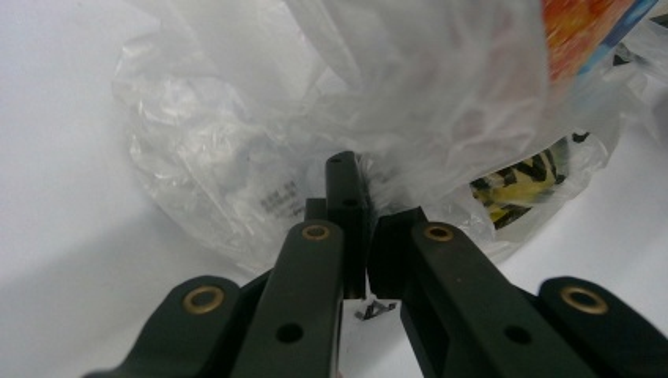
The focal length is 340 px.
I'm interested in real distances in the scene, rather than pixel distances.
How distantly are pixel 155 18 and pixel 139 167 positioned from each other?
0.103 metres

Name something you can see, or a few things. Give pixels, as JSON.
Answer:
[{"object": "pouch", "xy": [591, 32]}]

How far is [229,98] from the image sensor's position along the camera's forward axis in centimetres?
16.8

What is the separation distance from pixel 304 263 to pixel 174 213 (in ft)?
0.321

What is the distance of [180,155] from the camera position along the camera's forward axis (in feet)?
0.491

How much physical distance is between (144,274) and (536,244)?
0.192 metres

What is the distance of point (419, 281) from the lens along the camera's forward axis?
7.3cm

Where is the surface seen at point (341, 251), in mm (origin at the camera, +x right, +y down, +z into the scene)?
(1, 13, 72)

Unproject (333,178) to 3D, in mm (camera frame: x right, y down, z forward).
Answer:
(0, -3, 98)

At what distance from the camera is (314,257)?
0.230 ft

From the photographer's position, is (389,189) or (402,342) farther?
(402,342)

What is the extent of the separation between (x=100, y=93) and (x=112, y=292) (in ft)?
0.324

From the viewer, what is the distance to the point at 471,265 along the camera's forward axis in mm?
67

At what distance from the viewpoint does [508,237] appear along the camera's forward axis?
17.9 cm

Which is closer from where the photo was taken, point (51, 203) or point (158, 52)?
point (51, 203)

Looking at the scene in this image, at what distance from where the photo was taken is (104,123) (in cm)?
15.9

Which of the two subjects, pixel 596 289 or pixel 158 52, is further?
pixel 158 52

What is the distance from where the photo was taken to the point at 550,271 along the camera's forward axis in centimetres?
17.9
